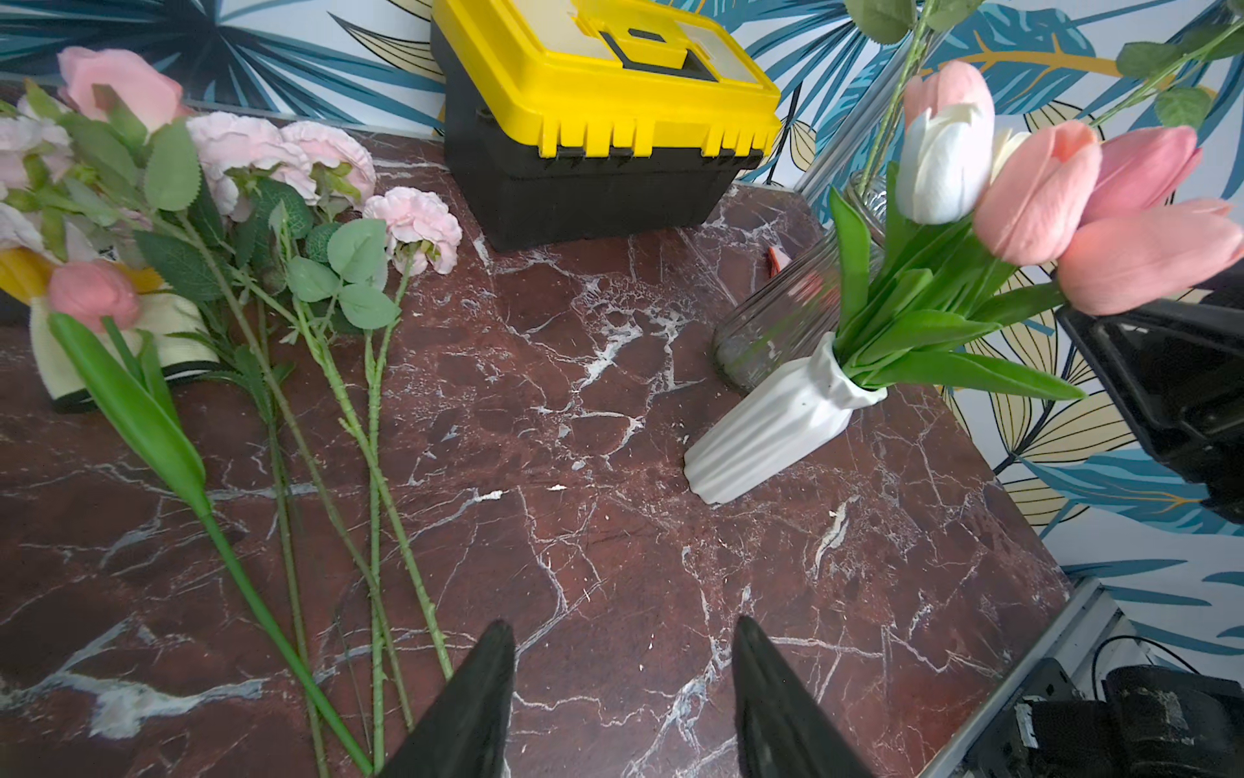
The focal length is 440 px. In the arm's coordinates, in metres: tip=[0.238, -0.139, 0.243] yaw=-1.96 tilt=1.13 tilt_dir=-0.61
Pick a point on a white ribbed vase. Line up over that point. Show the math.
White ribbed vase: at (773, 432)
Where the gripper would land: (463, 685)
Offset right in the image ≈ 0.173 m
Offset up in the image ≈ 0.143 m
Image right, in the arm's axes = (cos(yaw), sin(yaw)) = (cos(-1.96), sin(-1.96)) = (-0.379, -0.925)
Image up, in the arm's axes = (-sin(yaw), cos(yaw)) = (0.925, -0.379)
Move = offset right × image right + offset up × image up = 0.173 × (-0.379, -0.925) + 0.143 × (0.925, -0.379) = (0.067, -0.214) m
New position = tip + move = (0.238, -0.139) + (0.067, -0.214) = (0.305, -0.353) m
Length of the move = √(0.067² + (-0.214)²) = 0.224 m
Lined up already (within 0.02 m)? 0.224 ≥ 0.02, so no
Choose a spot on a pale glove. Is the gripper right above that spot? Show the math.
Pale glove: at (169, 330)
Where the gripper would land: (463, 685)
Offset right in the image ≈ -0.223 m
Offset up in the image ≈ 0.180 m
Image right, in the arm's axes = (cos(yaw), sin(yaw)) = (cos(-1.96), sin(-1.96)) = (-0.379, -0.925)
Image up, in the arm's axes = (-sin(yaw), cos(yaw)) = (0.925, -0.379)
Move = offset right × image right + offset up × image up = -0.223 × (-0.379, -0.925) + 0.180 × (0.925, -0.379) = (0.251, 0.138) m
New position = tip + move = (0.238, -0.139) + (0.251, 0.138) = (0.489, -0.001) m
Length of the move = √(0.251² + 0.138²) = 0.286 m
Lined up (within 0.02 m)? 0.286 ≥ 0.02, so no
